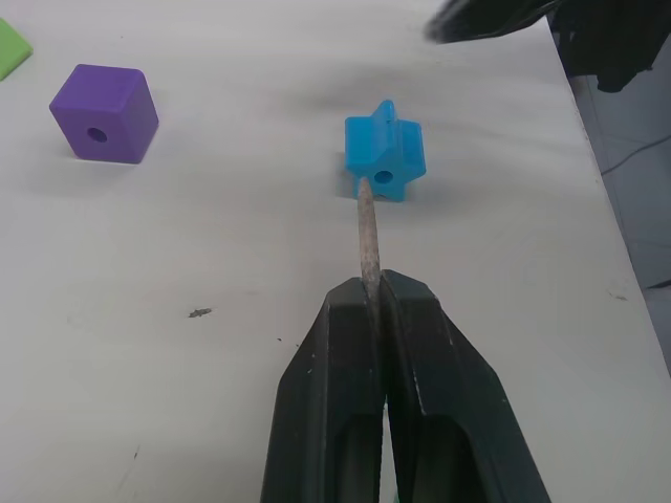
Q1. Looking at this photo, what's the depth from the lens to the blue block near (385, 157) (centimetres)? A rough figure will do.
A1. roughly 16 centimetres

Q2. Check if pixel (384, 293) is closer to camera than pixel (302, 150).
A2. yes

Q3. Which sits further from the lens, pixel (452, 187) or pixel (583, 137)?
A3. pixel (583, 137)

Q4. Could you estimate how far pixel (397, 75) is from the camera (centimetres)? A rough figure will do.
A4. roughly 24 centimetres

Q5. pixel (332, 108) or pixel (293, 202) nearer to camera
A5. pixel (293, 202)

